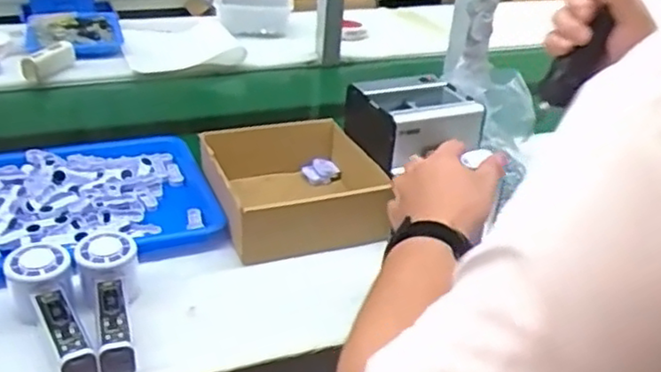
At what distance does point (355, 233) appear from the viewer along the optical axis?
2.499 feet

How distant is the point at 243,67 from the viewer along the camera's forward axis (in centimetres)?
132.2

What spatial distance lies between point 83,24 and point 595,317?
136.6 cm

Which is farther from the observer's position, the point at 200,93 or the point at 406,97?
the point at 200,93

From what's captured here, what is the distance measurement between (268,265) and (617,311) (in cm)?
50.7

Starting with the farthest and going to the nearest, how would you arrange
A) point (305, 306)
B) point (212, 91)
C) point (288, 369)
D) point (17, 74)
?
point (212, 91) → point (17, 74) → point (305, 306) → point (288, 369)

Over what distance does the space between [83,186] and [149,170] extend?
0.09 metres

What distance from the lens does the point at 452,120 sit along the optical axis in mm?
795

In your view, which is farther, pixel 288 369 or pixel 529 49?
pixel 529 49

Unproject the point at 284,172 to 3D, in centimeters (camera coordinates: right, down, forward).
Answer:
(-6.4, -1.8, 91.5)

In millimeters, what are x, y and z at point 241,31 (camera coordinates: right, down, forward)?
(-195, -338, 1462)

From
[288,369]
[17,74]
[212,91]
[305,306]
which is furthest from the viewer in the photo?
[212,91]

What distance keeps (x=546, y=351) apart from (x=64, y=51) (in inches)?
46.57

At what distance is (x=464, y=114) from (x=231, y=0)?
0.82m

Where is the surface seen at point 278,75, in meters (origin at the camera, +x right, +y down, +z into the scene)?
(-0.106, -0.221, 1.343)

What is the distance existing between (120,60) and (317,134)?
0.53 m

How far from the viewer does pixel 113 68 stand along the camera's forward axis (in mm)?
1234

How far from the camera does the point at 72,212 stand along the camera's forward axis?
77.6cm

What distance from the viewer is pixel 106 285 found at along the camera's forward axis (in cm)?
61.9

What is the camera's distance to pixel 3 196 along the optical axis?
778 millimetres

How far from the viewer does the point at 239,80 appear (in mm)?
1315

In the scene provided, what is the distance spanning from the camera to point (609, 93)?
30.4 centimetres

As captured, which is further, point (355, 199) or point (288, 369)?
point (355, 199)
